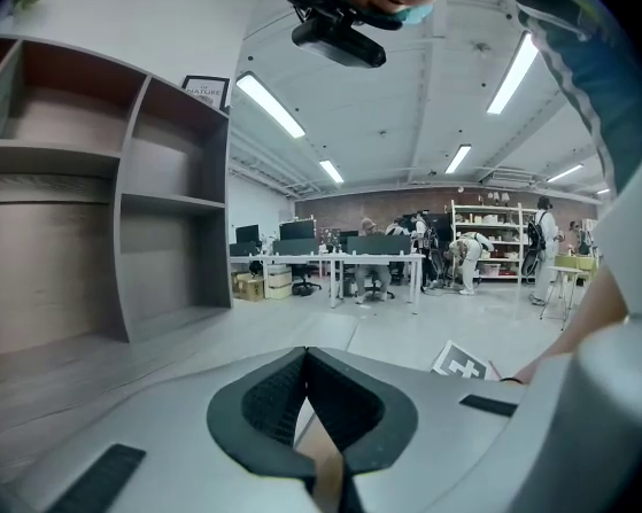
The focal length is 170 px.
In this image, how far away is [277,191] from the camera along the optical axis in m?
5.099

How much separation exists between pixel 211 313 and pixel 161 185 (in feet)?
1.232

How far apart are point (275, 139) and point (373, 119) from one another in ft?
5.778

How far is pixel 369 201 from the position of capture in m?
4.979

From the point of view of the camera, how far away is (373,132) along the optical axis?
279.8 centimetres

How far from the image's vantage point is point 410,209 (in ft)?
15.455

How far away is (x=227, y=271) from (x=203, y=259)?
112 mm

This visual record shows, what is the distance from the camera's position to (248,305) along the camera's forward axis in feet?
1.476

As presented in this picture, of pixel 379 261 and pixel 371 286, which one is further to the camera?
pixel 371 286

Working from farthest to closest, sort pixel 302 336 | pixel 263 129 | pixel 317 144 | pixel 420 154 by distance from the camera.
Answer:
pixel 420 154 > pixel 317 144 > pixel 263 129 > pixel 302 336

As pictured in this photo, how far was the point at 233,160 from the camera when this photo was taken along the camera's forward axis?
10.802 feet

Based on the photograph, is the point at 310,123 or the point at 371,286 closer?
the point at 310,123

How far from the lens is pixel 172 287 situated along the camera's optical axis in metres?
0.374

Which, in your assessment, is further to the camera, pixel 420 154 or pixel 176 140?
pixel 420 154

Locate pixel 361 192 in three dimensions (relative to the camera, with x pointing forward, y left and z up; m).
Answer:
(5.003, -1.207, 1.910)

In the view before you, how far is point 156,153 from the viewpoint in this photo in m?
0.310

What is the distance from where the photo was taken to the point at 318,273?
5010 millimetres

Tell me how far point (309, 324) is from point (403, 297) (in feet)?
9.850

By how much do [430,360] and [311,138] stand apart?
3689mm

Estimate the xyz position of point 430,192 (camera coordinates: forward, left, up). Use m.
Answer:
(4.548, -3.177, 1.869)

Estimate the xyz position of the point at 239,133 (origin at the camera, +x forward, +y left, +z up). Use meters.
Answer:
(2.257, 1.239, 1.973)

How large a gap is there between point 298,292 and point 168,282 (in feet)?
9.960

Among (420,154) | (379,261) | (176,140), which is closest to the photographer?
(176,140)
